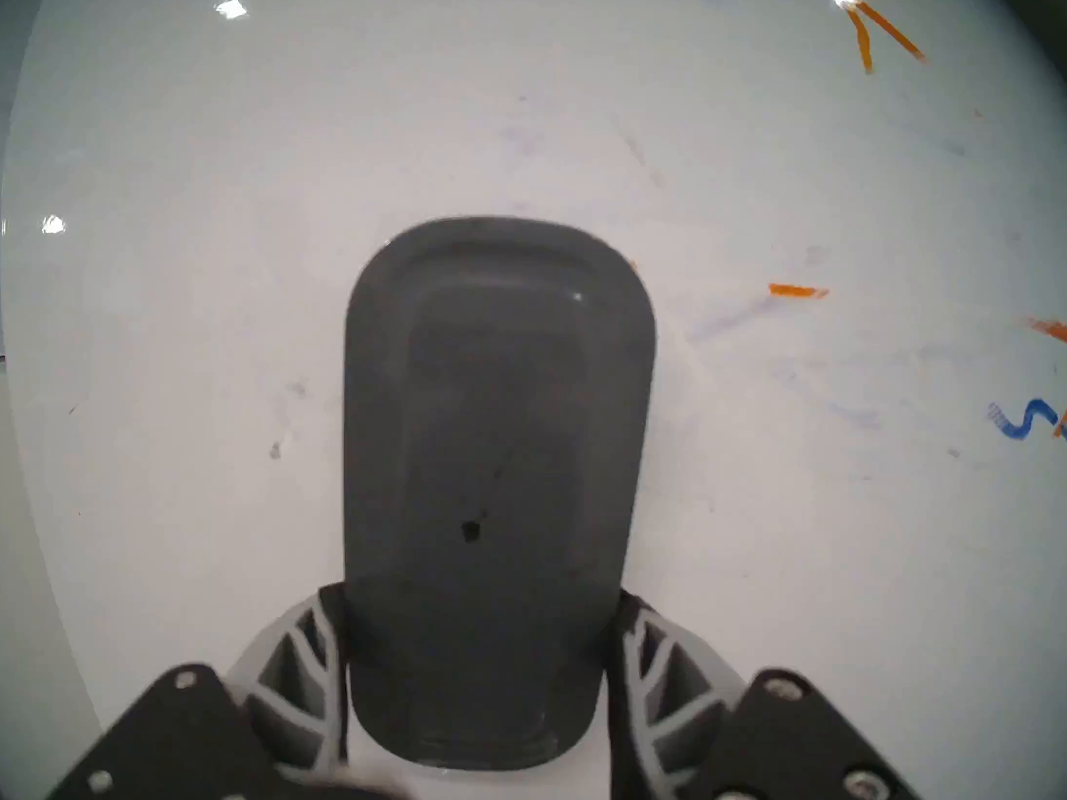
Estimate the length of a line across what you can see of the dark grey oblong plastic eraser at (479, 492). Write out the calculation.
True span: about 6.1 cm
Endpoints: (344, 489), (634, 497)
Apparent span = sqrt((634 - 344)^2 + (497 - 489)^2) = 290 px
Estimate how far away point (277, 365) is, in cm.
11.8
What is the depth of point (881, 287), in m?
0.093
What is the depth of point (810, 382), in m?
0.101
